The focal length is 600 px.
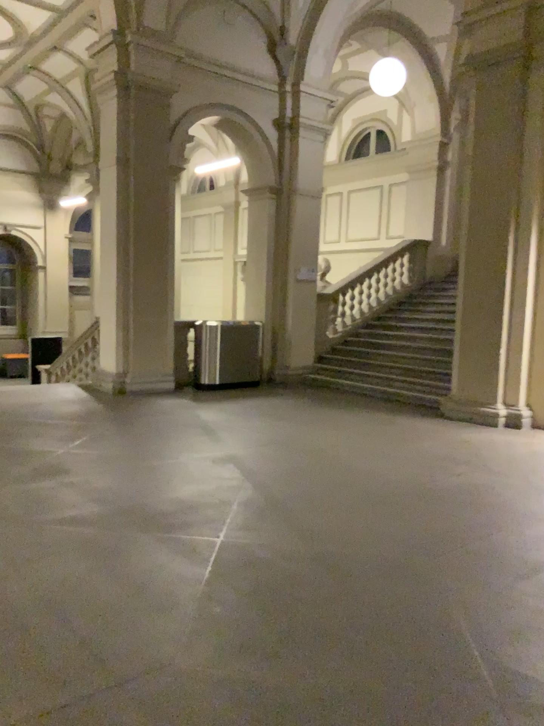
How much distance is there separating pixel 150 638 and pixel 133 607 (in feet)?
0.85

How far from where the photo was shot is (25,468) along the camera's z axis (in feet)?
15.0

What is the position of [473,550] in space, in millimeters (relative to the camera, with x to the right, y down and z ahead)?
(1133, 1092, 3387)

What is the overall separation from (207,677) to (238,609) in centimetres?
48

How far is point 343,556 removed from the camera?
3246mm

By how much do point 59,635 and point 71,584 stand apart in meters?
0.42

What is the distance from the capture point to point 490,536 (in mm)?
3592

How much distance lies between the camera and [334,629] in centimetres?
251

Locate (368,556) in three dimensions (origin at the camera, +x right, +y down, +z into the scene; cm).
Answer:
(53, 108, 326)

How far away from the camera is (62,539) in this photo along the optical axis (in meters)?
3.31

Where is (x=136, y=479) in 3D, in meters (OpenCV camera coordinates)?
(-0.98, 0.91, 4.41)

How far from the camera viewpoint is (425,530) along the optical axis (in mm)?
3650

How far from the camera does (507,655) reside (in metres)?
2.38

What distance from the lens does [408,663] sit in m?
2.29

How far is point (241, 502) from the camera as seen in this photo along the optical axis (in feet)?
13.2
